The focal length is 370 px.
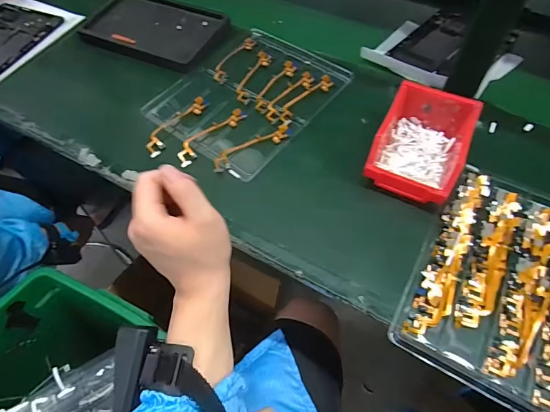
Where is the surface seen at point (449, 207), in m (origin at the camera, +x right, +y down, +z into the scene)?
(0.221, 0.002, 0.466)

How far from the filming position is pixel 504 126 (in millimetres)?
553

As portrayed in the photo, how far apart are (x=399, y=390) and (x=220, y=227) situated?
2.928ft

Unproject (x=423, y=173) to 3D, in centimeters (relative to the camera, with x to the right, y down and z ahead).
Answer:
(20.0, -4.4, 49.4)

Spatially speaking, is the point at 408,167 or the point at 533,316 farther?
the point at 408,167

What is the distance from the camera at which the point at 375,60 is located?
2.134ft

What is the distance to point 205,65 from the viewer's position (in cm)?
64.4

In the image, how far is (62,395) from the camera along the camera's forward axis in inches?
20.44

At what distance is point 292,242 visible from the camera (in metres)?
0.45

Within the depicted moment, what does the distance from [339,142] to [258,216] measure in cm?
16.3

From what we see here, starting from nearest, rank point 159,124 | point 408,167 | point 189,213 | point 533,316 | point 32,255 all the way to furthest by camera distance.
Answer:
point 189,213 → point 533,316 → point 408,167 → point 159,124 → point 32,255

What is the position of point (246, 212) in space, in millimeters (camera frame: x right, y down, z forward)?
(-37, 9, 475)

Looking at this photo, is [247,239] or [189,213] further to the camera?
[247,239]

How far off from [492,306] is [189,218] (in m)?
0.34

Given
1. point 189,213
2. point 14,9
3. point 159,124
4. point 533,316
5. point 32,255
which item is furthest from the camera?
point 14,9

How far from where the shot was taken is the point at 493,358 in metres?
0.37

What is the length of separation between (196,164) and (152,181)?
0.23 metres

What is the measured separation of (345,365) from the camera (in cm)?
106.6

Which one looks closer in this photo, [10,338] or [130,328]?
[130,328]

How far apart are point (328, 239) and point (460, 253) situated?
0.505ft

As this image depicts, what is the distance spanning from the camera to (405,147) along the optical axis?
51.7 cm

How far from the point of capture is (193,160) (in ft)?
1.74

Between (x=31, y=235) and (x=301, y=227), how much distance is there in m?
0.48
